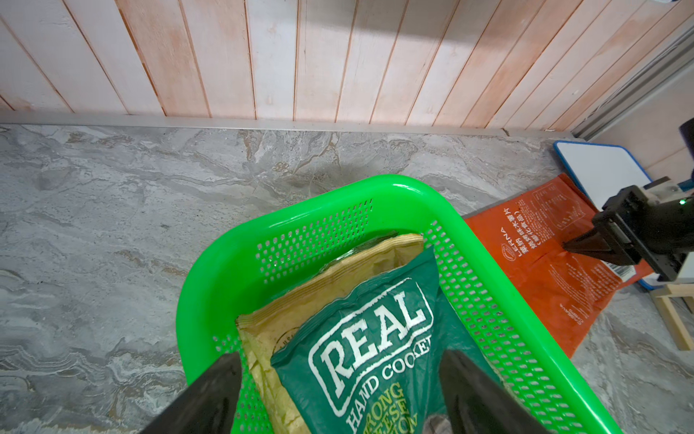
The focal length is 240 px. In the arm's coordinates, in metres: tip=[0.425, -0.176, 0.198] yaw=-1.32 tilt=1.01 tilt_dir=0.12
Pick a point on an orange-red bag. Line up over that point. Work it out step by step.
Orange-red bag: pixel (567, 285)
Where the gripper would land: (314, 366)
Gap right in the image ≈ 0.367 m
Gap up in the image ≈ 0.095 m
Image right, in the arm's axes = (cos(yaw), sin(yaw)) = (cos(-1.32), sin(-1.32)) = (0.248, -0.969)
Image up, in the arm's axes = (-sin(yaw), cos(yaw)) = (0.969, 0.248)
Move = gap right × image right + gap up × image up = 0.367 × (0.248, -0.969) + 0.095 × (0.969, 0.248) = (0.183, -0.332) m
Target = tip + move = (0.425, -0.176) + (0.183, -0.332) = (0.608, -0.508) m
Distance to move = √(0.183² + (-0.332)²) = 0.379 m
Already lined up (within 0.02 m)? 0.379 ≥ 0.02, so no
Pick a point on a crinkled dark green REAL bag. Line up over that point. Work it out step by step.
Crinkled dark green REAL bag: pixel (358, 364)
Where the gripper would land: (314, 366)
Gap right in the image ≈ 0.040 m
Gap up in the image ≈ 0.002 m
Image right, in the arm's axes = (cos(yaw), sin(yaw)) = (cos(-1.32), sin(-1.32)) = (0.248, -0.969)
Image up, in the arm's axes = (-sin(yaw), cos(yaw)) = (0.969, 0.248)
Move = gap right × image right + gap up × image up = 0.040 × (0.248, -0.969) + 0.002 × (0.969, 0.248) = (0.012, -0.038) m
Target = tip + move = (0.425, -0.176) + (0.012, -0.038) = (0.437, -0.214) m
Distance to move = √(0.012² + (-0.038)²) = 0.040 m
Already lined up (within 0.02 m)? 0.040 ≥ 0.02, so no
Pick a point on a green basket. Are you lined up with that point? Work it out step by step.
Green basket: pixel (273, 252)
Where the gripper would land: (314, 366)
Gap right in the image ≈ -0.042 m
Gap up in the image ≈ 0.087 m
Image right, in the arm's axes = (cos(yaw), sin(yaw)) = (cos(-1.32), sin(-1.32)) = (0.248, -0.969)
Image up, in the arm's axes = (-sin(yaw), cos(yaw)) = (0.969, 0.248)
Move = gap right × image right + gap up × image up = -0.042 × (0.248, -0.969) + 0.087 × (0.969, 0.248) = (0.074, 0.062) m
Target = tip + move = (0.425, -0.176) + (0.074, 0.062) = (0.499, -0.114) m
Distance to move = √(0.074² + 0.062²) = 0.097 m
Lined up (within 0.02 m)? 0.097 ≥ 0.02, so no
